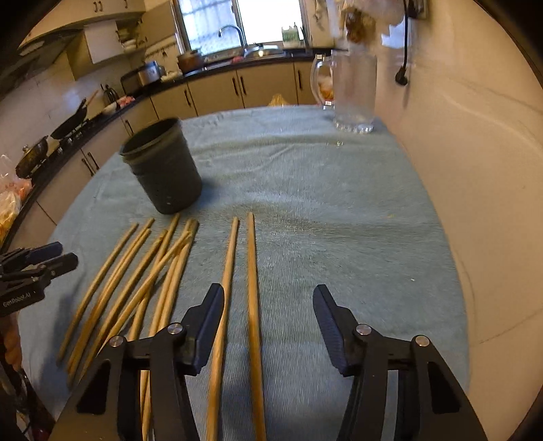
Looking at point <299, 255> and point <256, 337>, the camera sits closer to point <256, 337>.
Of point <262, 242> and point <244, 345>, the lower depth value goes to point <244, 345>.
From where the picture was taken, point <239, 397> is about 113 millimeters away.
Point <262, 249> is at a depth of 189 millimeters.
